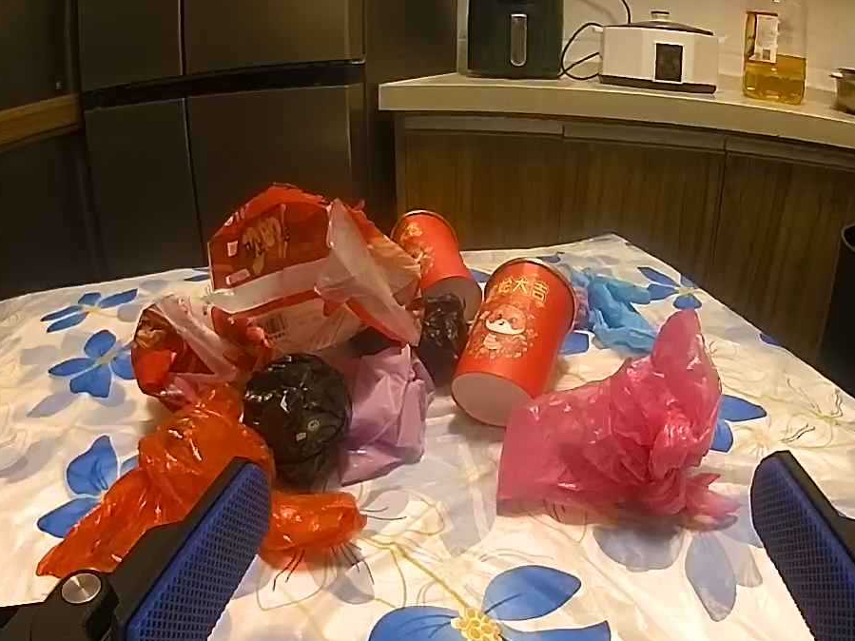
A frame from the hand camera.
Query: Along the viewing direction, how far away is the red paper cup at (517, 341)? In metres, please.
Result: 0.33 metres
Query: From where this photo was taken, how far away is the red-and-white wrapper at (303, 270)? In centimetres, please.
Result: 31 centimetres
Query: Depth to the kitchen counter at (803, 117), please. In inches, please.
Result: 35 inches
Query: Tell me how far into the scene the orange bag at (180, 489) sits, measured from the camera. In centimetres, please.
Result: 21 centimetres
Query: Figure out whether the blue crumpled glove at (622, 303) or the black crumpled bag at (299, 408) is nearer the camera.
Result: The black crumpled bag
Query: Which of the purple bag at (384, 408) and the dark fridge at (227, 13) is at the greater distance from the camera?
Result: The dark fridge
